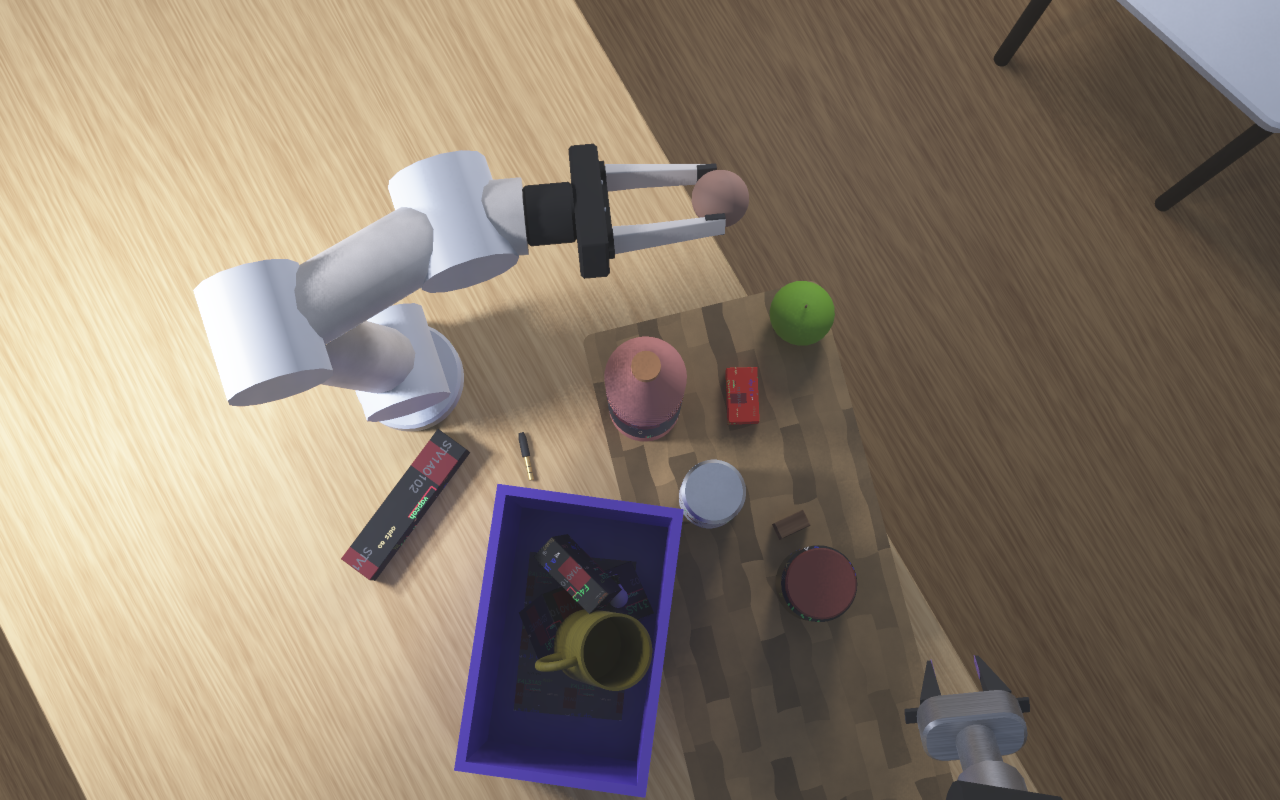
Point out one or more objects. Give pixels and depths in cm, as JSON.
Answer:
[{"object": "box", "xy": [405, 505], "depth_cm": 168.4}]

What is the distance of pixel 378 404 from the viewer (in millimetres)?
1573

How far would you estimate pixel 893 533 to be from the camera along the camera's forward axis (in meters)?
2.400

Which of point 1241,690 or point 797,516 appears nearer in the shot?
point 797,516

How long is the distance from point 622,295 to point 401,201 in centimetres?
45.3

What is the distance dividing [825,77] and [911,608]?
1.149 meters

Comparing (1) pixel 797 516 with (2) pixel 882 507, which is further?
(2) pixel 882 507

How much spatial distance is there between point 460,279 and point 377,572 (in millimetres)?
459

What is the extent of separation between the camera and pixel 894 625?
1703mm

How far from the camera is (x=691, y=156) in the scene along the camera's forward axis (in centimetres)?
249.0

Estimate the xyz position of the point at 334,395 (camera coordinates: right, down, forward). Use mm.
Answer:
(-375, -6, 1741)

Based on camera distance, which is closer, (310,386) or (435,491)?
(310,386)

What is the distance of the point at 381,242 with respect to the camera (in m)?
1.324

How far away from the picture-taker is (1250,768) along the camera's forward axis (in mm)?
2349

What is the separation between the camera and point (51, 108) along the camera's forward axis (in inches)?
70.47

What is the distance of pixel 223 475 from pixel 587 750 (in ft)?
1.813

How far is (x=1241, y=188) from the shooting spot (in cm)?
248.3

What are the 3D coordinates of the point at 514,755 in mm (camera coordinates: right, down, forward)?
(-139, 395, 1574)
